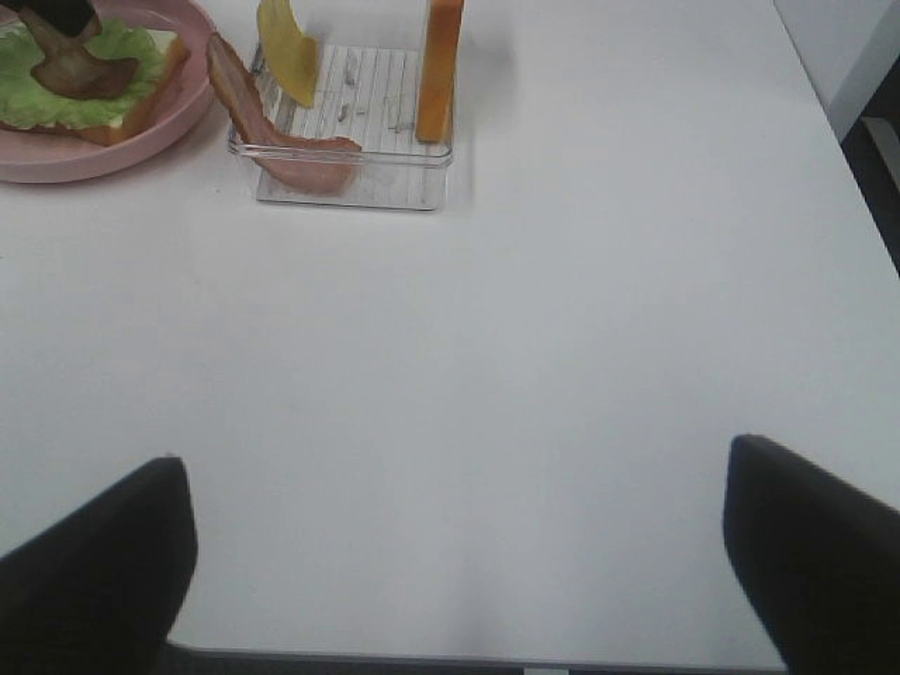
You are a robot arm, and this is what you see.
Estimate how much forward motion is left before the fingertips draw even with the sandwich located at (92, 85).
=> Approx. 378 mm
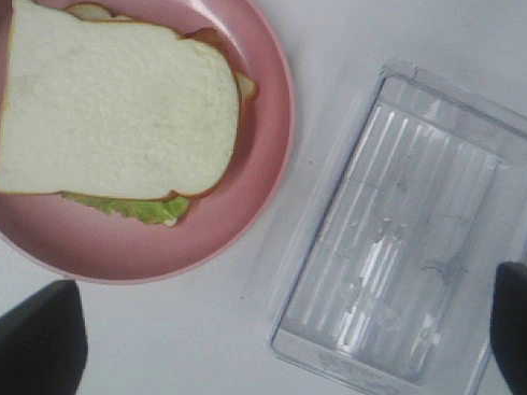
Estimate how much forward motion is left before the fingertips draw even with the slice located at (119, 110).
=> Approx. 206 mm
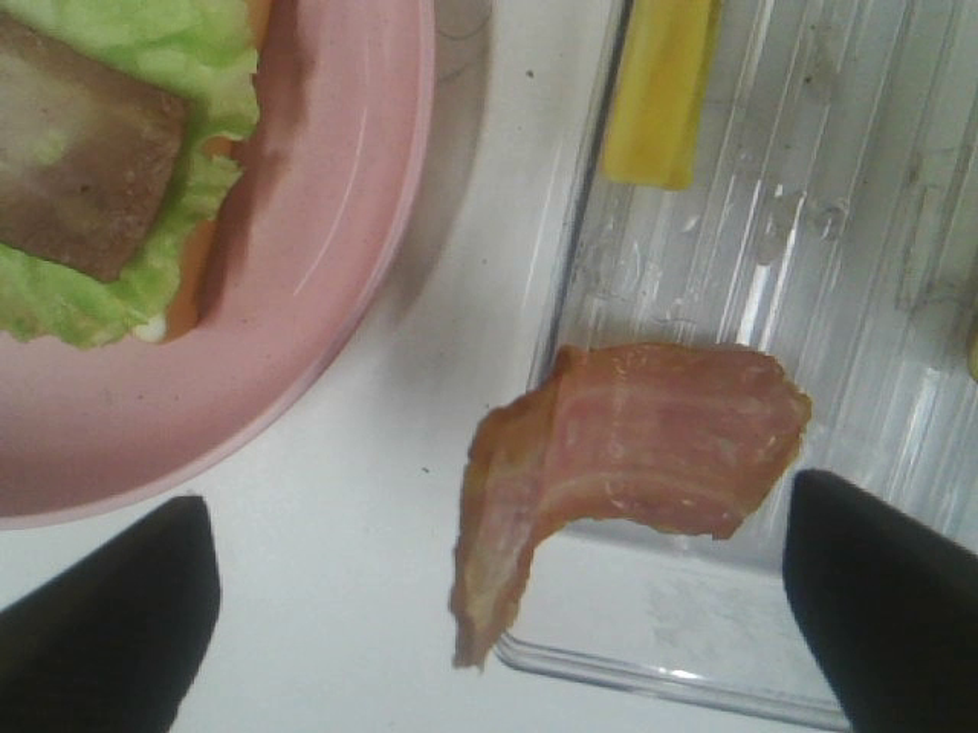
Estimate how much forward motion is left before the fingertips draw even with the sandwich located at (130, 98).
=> Approx. 63 mm
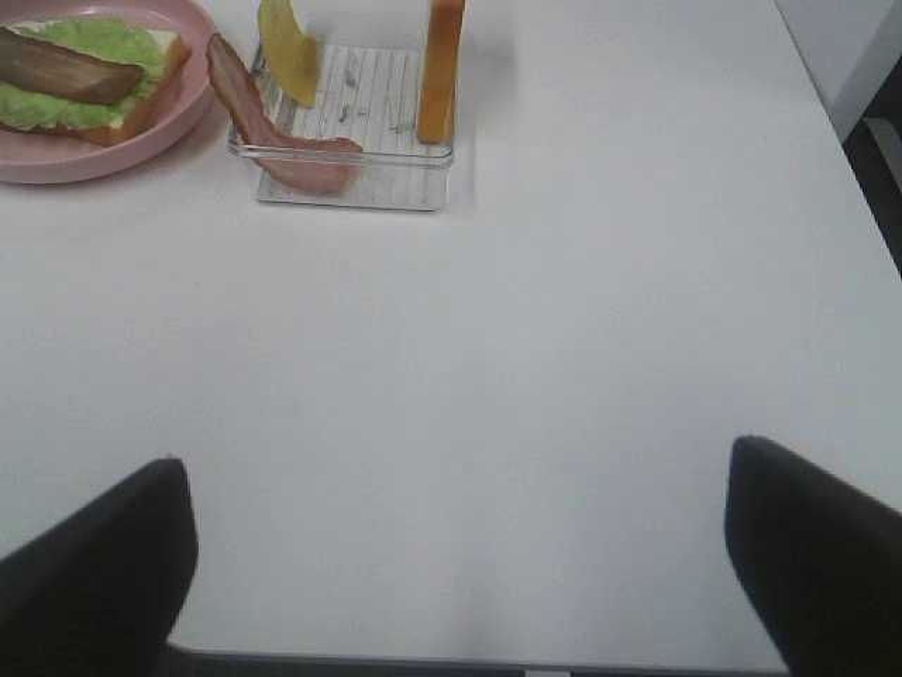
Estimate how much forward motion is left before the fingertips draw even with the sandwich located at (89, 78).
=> Approx. 385 mm
